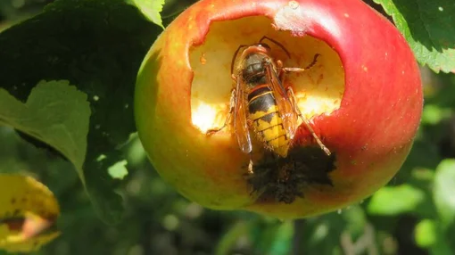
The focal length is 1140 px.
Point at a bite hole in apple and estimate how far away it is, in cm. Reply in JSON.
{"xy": [250, 32], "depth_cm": 26.8}
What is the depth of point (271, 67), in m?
0.256
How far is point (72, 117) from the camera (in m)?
0.282
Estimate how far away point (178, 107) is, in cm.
24.8
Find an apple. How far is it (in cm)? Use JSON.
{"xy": [325, 96], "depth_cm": 26.0}
